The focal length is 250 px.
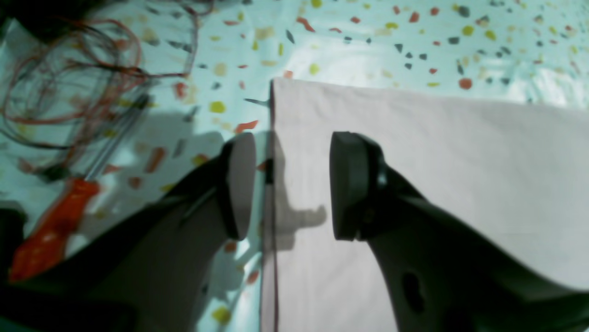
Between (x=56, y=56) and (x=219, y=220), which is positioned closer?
(x=219, y=220)

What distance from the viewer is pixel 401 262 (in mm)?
74

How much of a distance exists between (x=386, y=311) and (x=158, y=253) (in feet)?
0.572

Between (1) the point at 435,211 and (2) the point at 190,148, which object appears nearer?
(1) the point at 435,211

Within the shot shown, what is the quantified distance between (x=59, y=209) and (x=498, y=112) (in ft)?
1.130

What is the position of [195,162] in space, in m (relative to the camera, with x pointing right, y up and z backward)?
(-0.078, 0.005, -0.187)

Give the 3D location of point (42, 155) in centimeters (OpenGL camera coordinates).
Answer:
(-17.8, 0.9, -17.0)

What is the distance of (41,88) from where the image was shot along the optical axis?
179mm

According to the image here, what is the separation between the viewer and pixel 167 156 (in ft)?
0.606

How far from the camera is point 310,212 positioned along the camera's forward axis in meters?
0.189

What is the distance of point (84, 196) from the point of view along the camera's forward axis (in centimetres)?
16.2

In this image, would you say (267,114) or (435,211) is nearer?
(435,211)

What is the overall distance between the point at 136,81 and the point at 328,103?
152 mm

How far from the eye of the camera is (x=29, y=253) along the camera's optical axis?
0.140 meters

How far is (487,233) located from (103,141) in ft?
0.985

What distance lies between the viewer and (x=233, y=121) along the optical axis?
0.197 meters

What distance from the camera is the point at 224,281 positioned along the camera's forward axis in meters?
0.172
